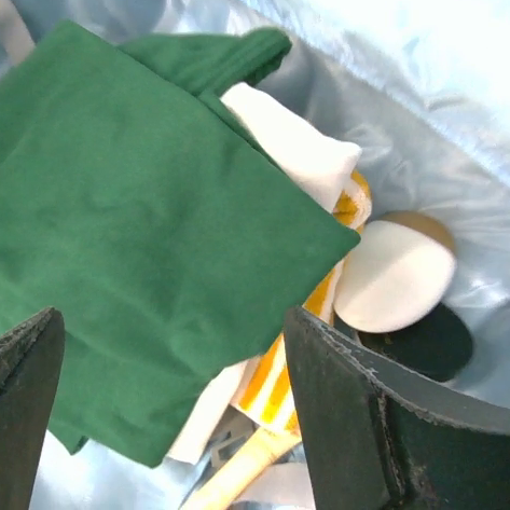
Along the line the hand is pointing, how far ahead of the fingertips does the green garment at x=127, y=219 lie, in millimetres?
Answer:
about 80 millimetres
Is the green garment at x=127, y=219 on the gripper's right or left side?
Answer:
left
